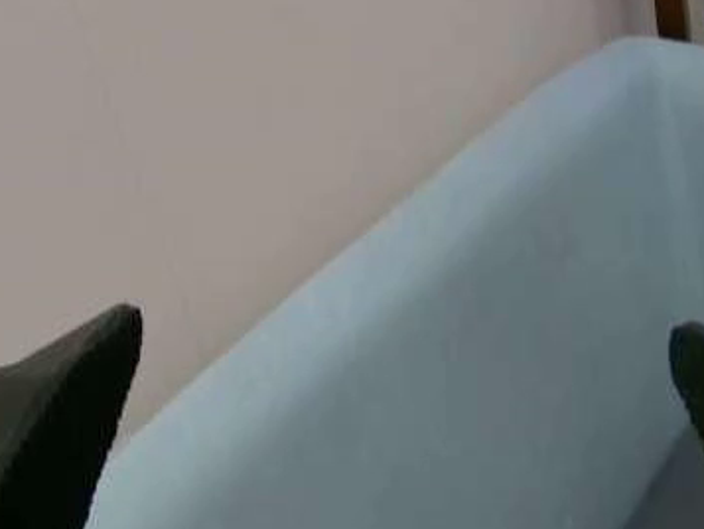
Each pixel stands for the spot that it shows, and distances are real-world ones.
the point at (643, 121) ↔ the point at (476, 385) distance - 34.9 cm.
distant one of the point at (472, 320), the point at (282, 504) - The point at (472, 320).
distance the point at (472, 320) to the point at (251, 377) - 22.2 cm.
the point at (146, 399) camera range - 58.7 cm.
